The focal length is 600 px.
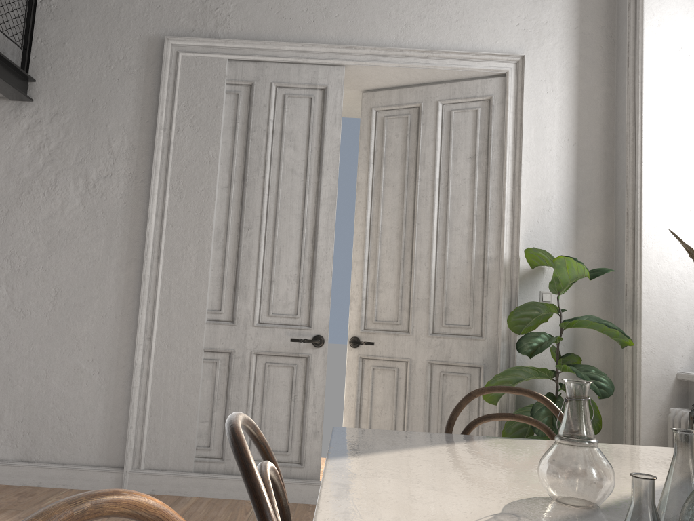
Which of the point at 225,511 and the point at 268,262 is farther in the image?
the point at 268,262

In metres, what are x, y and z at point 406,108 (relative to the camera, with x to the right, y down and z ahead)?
(0.43, -1.11, 4.26)

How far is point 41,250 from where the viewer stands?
153 inches

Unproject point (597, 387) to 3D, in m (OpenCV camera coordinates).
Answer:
(1.31, 0.64, 3.13)

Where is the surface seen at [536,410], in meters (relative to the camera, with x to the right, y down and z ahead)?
(1.02, 0.78, 3.24)

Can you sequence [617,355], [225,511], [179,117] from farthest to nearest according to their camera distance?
[179,117] > [617,355] > [225,511]

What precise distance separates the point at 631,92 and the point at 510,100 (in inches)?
28.3

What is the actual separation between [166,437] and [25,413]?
0.90m

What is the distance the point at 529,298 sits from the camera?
3816 mm

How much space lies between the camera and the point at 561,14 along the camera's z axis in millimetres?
4016

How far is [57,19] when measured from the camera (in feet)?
13.3

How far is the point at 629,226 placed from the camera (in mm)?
3585

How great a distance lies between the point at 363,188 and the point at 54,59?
2.25m

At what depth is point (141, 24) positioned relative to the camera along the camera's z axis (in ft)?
13.2

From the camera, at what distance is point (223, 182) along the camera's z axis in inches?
156

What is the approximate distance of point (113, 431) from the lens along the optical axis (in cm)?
375

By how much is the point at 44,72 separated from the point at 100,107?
1.50 ft

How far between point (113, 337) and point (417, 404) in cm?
200

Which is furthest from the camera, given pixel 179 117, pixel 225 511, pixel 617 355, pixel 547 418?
pixel 179 117

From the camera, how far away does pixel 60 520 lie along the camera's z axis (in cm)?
46

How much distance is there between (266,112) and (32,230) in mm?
1696

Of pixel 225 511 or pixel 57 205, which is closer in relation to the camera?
pixel 225 511

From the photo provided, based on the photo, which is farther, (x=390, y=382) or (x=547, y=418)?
(x=390, y=382)
